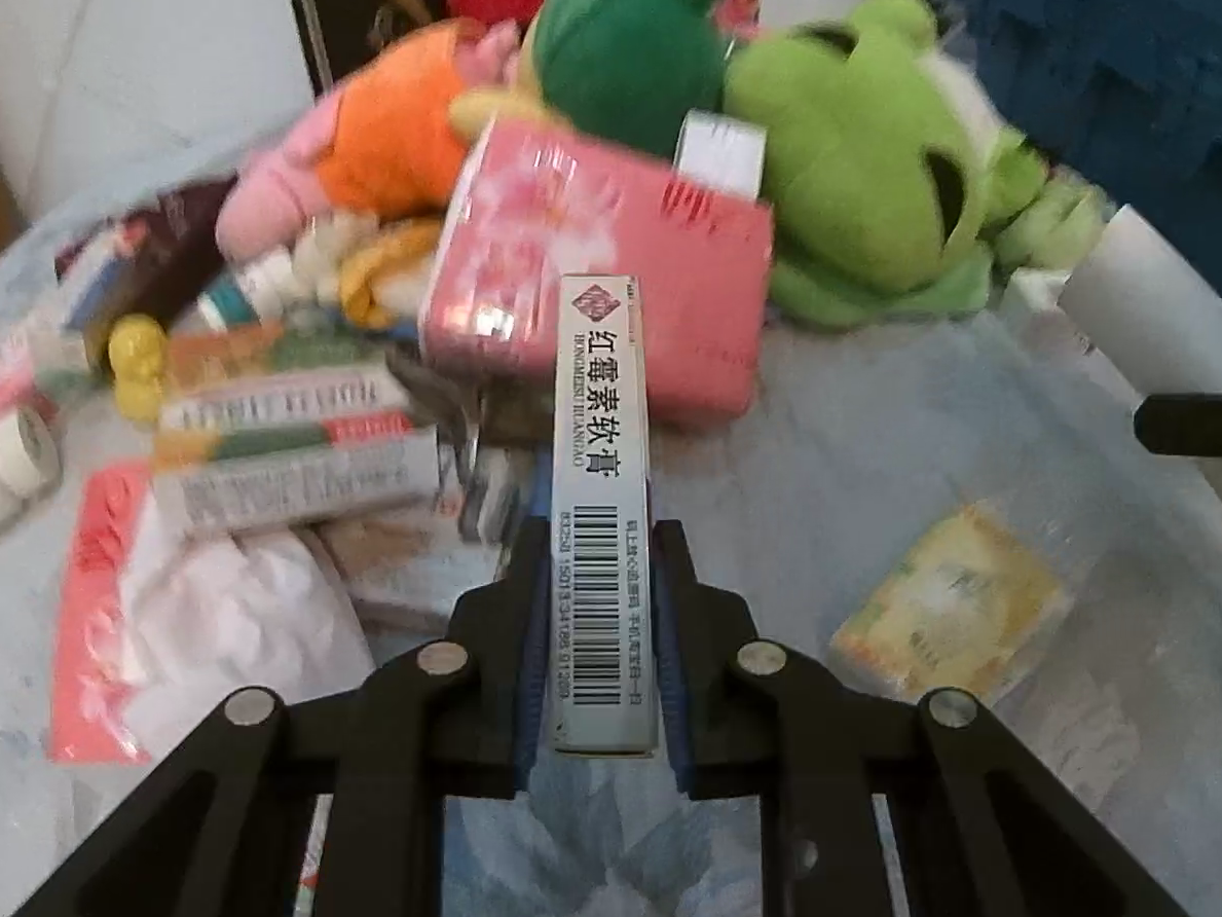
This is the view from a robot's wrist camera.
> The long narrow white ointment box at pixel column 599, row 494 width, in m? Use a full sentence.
The estimated width of the long narrow white ointment box at pixel column 599, row 494 is 0.017m.
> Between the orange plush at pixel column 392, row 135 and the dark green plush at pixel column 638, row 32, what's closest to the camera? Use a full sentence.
Measured from the camera, the closer of the orange plush at pixel column 392, row 135 and the dark green plush at pixel column 638, row 32 is the dark green plush.
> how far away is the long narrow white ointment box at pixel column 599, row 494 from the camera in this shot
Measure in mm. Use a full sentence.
The long narrow white ointment box at pixel column 599, row 494 lies at roughly 113mm from the camera.
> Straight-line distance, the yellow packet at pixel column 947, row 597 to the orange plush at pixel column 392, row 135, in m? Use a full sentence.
Between the yellow packet at pixel column 947, row 597 and the orange plush at pixel column 392, row 135, the distance is 0.306m.
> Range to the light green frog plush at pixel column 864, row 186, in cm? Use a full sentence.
The estimated depth of the light green frog plush at pixel column 864, row 186 from the camera is 23.0cm.
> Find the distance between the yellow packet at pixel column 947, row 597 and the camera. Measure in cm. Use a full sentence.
The depth of the yellow packet at pixel column 947, row 597 is 16.9cm.
